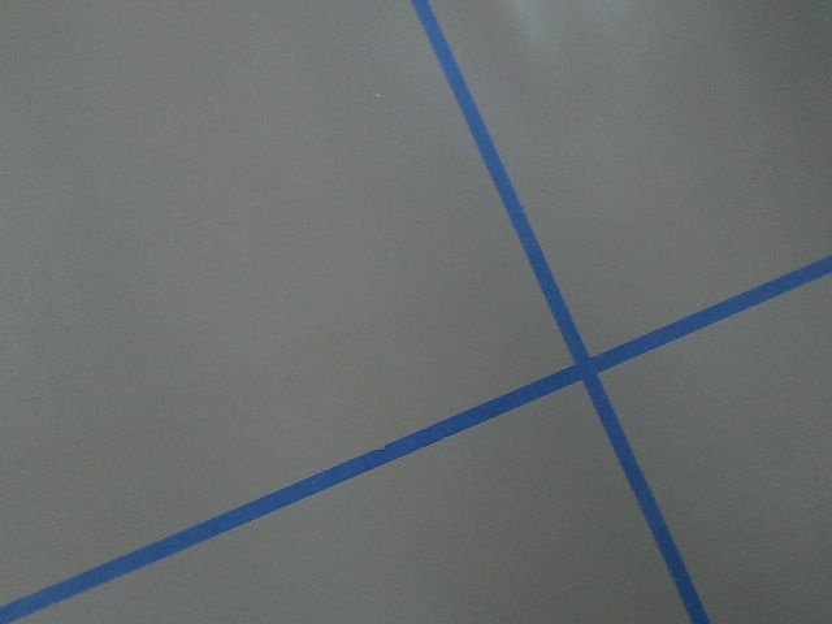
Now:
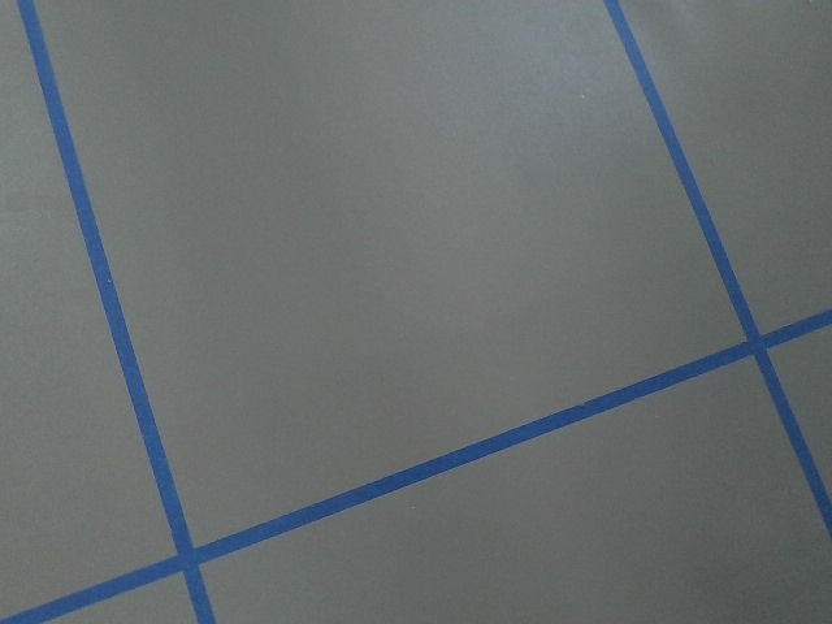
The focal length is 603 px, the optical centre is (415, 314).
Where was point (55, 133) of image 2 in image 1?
out of view
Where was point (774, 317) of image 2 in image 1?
[605, 338]
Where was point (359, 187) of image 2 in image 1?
[124, 215]
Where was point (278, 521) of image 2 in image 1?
[37, 597]
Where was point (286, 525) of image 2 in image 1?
[45, 601]
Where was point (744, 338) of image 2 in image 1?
[571, 362]
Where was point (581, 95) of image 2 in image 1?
[380, 94]
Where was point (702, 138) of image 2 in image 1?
[522, 135]
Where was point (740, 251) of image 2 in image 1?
[566, 262]
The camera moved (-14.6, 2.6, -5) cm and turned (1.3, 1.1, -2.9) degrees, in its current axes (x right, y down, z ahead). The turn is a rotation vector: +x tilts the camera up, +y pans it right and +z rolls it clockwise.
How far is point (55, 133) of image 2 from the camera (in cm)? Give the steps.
In image 1: out of view, so can't triangulate
Depth by eye ≈ 41.1 cm
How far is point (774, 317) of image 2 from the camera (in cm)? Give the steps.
In image 1: (605, 338)
Lens distortion: small
With the camera's turn undone = (605, 338) rotated by (-1.3, -1.1, 2.9) degrees = (591, 361)
Shift in x = 591 − 774 = -183 px
Pixels from centre = 591 − 415 = 176 px
Depth = (focal length × move right − pixels from centre × move ahead) / shift = (603 × (-14.6) − 176 × (-5)) / (-183) = (-8803.8 − (-880)) / (-183) = -7923.8 / (-183) = 43.3 cm
